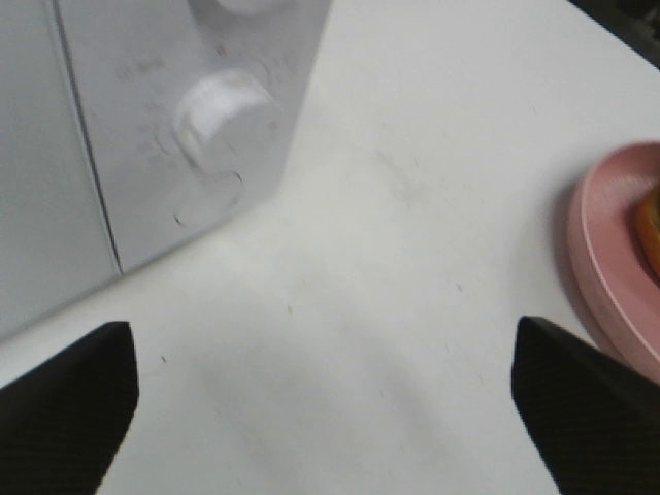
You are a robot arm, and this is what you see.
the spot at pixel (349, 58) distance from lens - 40.4 cm
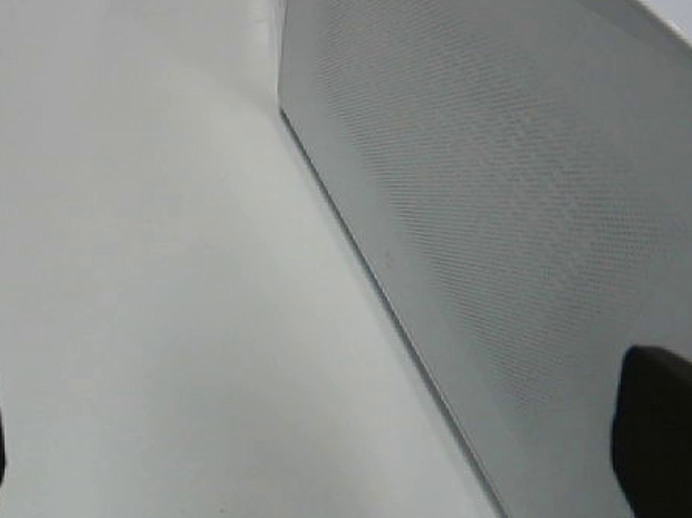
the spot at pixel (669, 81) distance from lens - 21.3 cm
